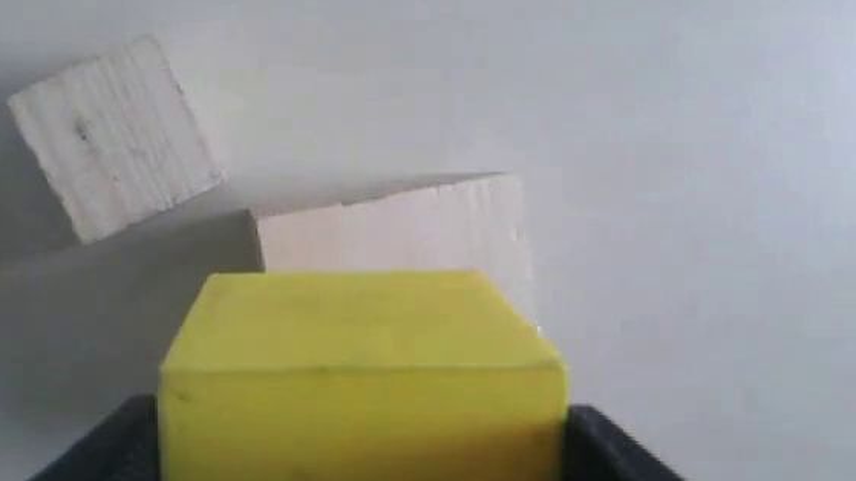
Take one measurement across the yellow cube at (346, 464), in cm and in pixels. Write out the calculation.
Real size ~ 5.6 cm
Edge pixels: (163, 464), (558, 464)
Size in pixels = 558 - 163 = 395 px
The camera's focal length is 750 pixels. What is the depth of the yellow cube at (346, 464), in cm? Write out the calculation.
Depth = focal length * real size / size in pixels = 750 * 5.6 / 395 = 10.6 cm
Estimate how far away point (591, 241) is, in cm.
31.3
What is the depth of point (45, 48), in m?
0.270
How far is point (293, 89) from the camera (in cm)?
28.6
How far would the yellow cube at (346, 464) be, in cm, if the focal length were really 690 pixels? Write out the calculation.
Depth = focal length * real size / size in pixels = 690 * 5.6 / 395 = 9.8 cm
